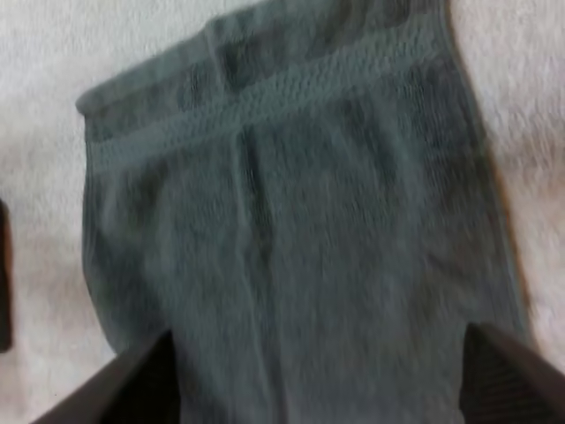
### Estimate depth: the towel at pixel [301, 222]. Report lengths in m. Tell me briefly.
Depth: 0.322 m.

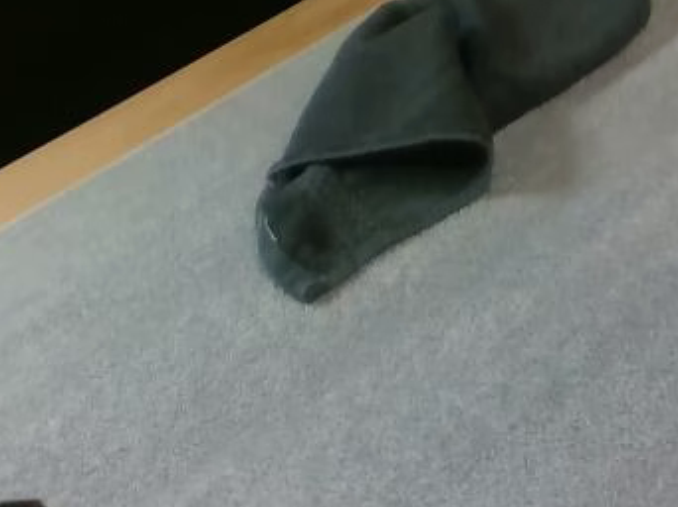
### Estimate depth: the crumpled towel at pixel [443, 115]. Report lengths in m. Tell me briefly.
Depth: 0.617 m.

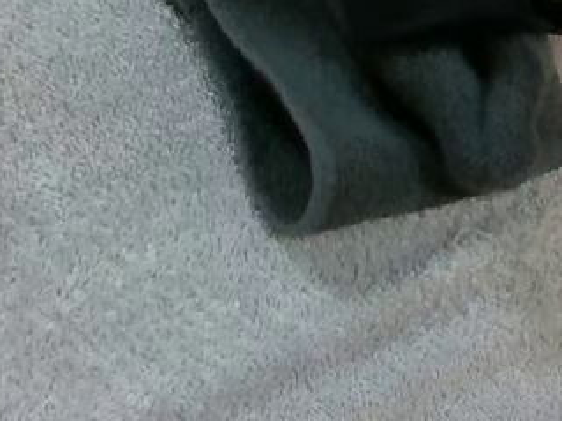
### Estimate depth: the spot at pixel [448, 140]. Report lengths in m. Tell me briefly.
Depth: 0.362 m.

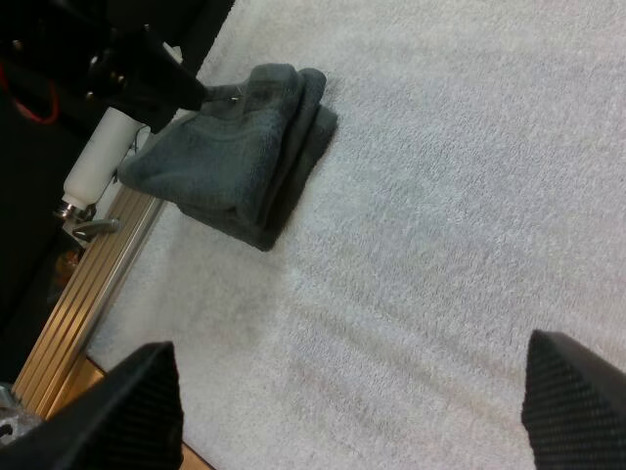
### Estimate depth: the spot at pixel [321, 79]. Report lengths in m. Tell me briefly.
Depth: 0.571 m.

